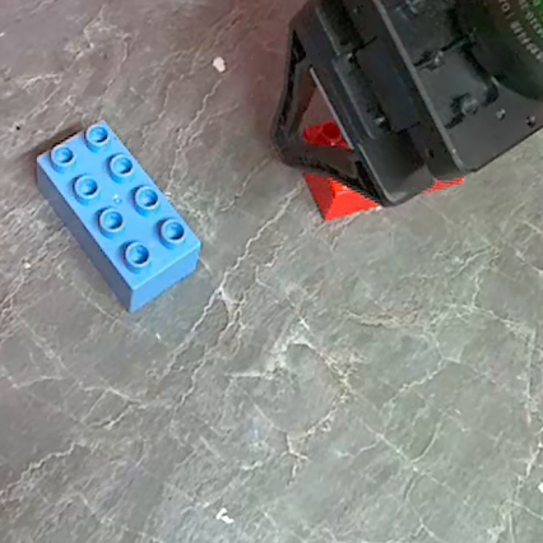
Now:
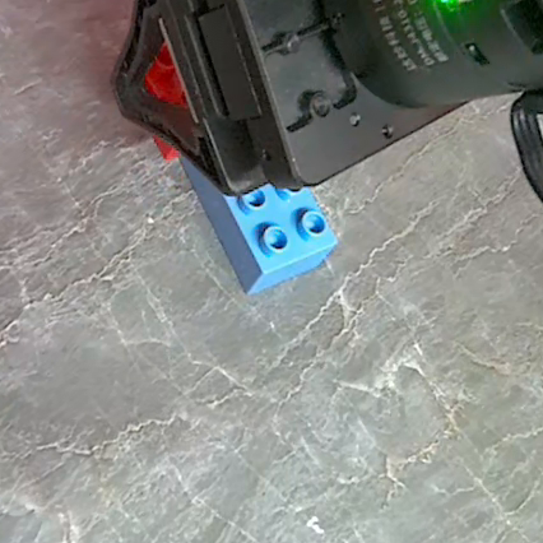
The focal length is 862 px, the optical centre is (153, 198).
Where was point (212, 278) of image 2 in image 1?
[93, 305]
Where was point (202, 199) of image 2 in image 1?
[75, 233]
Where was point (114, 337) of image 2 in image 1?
[5, 384]
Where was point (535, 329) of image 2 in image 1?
[418, 277]
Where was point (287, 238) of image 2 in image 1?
[150, 251]
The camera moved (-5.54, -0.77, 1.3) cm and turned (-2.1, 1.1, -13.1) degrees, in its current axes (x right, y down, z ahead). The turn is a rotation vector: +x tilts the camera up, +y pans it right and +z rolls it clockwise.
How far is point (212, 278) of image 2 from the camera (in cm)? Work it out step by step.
In image 1: (93, 305)
Lens distortion: small, but non-square pixels can throw off triangulation
Depth: about 30.7 cm
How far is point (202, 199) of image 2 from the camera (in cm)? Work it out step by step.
In image 1: (75, 233)
Lens distortion: small
With the camera's turn undone = (75, 233) rotated by (2.1, -1.1, 13.1) degrees = (56, 181)
Shift in x = 56 - 202 = -146 px
Pixels from centre = 56 - 153 = -97 px
Depth = (focal length * move right - pixels from centre * move ahead) / shift = (862 * (-5.54) - (-97) * 1.3) / (-146) = (-4775.48 - (-126.1)) / (-146) = -4649.38 / (-146) = 31.8 cm
